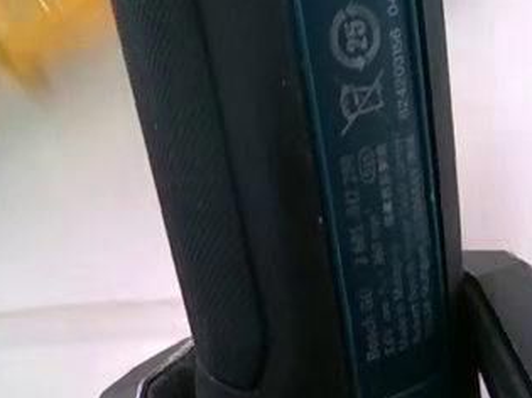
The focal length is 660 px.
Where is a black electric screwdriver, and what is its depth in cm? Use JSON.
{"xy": [281, 12], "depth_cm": 5.6}
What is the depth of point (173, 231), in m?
0.067
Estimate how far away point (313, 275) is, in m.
0.063
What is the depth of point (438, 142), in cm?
6.6
